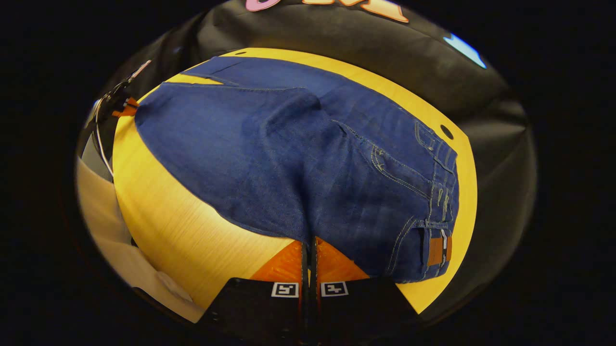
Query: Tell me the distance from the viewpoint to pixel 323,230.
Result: Approx. 0.149 meters
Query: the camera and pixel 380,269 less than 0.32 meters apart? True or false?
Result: True
